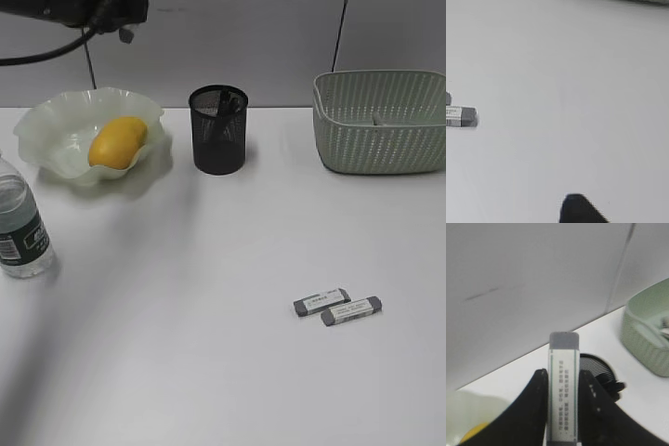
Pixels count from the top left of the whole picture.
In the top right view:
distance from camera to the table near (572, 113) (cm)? 43.5 centimeters.
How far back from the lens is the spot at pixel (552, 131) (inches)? 16.5 inches.
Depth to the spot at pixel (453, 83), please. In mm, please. 442 millimeters.
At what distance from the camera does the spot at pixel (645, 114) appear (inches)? 17.4 inches.
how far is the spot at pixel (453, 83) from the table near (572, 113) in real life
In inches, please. 4.5 inches.
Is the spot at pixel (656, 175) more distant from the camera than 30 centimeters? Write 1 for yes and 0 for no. 1
